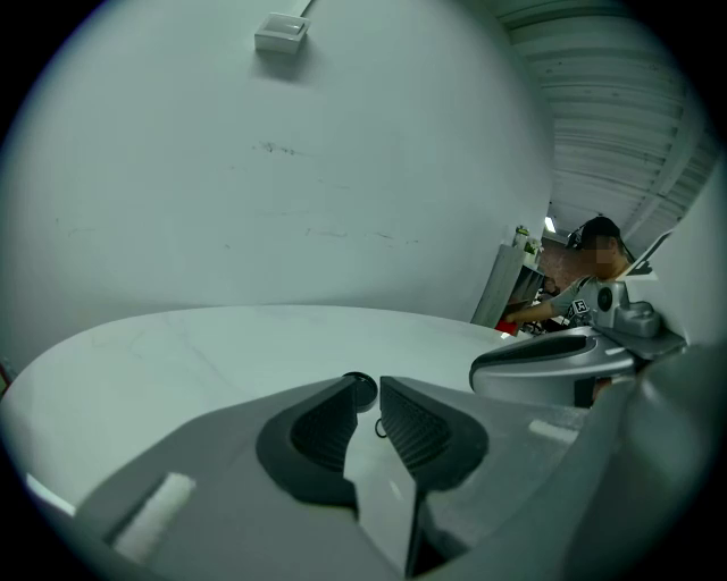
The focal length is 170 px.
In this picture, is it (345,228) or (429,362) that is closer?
(429,362)

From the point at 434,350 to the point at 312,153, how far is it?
449 mm

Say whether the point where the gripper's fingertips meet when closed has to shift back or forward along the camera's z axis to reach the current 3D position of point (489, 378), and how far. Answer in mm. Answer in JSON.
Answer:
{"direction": "back", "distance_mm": 22}

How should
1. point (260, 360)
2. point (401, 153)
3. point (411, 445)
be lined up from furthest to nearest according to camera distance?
point (401, 153)
point (260, 360)
point (411, 445)

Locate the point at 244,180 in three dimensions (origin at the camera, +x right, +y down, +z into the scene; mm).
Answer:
(-211, -196, 229)

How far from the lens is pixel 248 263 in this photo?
0.289 m

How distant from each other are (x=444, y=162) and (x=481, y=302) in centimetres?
70.5

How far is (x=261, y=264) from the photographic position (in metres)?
0.303

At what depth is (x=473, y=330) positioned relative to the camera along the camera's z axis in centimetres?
43.2

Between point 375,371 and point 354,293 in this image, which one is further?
point 354,293

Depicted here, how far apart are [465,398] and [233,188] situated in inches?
15.46

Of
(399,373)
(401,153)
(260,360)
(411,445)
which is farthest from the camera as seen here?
(401,153)

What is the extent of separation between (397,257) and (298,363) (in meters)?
0.347

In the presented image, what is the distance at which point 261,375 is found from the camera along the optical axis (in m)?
0.193

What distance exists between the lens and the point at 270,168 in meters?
0.240

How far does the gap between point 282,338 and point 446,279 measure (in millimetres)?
559

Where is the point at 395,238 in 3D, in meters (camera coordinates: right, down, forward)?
(0.075, -0.140, 0.423)

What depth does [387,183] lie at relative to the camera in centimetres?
35.0

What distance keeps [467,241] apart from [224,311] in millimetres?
747

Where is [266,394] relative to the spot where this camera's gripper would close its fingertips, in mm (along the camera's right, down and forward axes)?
(-128, 68, 61)

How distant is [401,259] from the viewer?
45.7 centimetres

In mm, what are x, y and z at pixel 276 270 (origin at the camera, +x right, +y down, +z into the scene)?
(-182, -46, 321)

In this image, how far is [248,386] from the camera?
172mm

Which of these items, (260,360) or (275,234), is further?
(275,234)

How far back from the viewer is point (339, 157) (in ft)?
0.928

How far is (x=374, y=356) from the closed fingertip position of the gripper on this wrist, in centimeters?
17.5

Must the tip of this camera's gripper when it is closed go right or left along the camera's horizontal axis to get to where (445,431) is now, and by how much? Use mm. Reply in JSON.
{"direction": "right", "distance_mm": 21}
